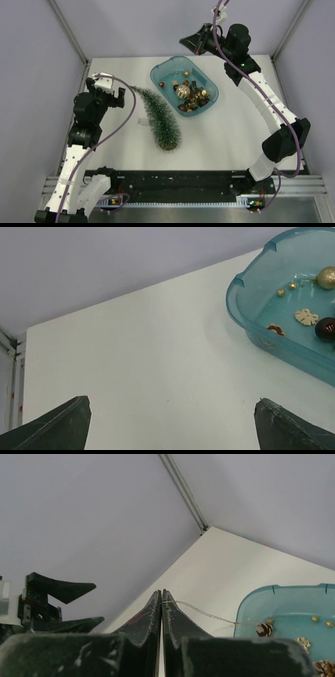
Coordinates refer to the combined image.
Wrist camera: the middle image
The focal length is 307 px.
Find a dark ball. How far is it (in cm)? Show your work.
Pixel: (328, 328)
Edge pixels: (325, 341), (330, 317)
Size in pixels = sqrt((330 - 325)^2 + (341 - 317)^2) = 25 px
Physical size: about 3.7 cm
Depth = focal length * physical size / size in pixels = 307 * 3.7 / 25 = 45.4 cm
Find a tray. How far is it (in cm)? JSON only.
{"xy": [242, 308], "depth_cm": 49.4}
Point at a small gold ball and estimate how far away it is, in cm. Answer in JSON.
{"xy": [329, 277], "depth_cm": 52.0}
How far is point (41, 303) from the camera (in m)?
0.63
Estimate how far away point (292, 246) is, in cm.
52.9
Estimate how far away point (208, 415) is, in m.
0.46
